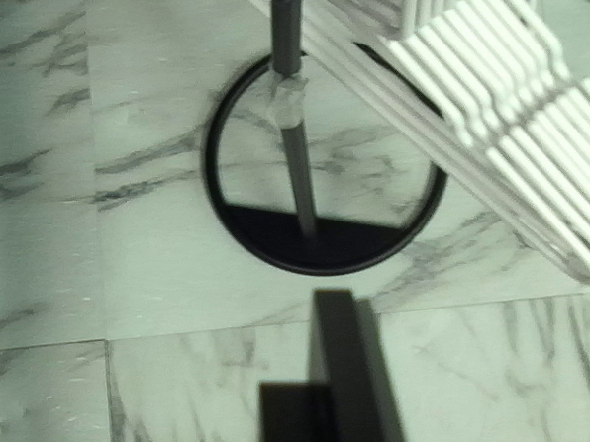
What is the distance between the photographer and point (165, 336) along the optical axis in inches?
27.66

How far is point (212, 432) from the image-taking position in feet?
2.24

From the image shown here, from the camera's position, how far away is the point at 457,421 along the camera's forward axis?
677mm

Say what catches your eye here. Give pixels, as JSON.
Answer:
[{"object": "rack", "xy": [297, 146]}]

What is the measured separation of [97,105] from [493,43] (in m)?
0.36

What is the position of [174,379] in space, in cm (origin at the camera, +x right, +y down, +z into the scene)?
(-7.8, 10.2, 69.5)

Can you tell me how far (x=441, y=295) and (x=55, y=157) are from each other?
27.3 cm

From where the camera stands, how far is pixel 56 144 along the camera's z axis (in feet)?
2.44

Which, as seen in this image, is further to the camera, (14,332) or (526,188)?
(14,332)

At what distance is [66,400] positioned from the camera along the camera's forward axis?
69.4cm

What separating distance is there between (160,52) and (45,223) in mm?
141

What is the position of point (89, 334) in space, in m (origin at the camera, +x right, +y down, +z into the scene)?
(-0.135, 0.074, 0.705)

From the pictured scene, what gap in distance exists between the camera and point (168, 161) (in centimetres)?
73.5

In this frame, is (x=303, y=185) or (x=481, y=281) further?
(x=481, y=281)

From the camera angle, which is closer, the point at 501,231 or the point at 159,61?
the point at 501,231

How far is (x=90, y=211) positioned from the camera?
2.391 ft

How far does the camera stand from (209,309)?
70.6cm

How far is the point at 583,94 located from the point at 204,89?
32.6cm
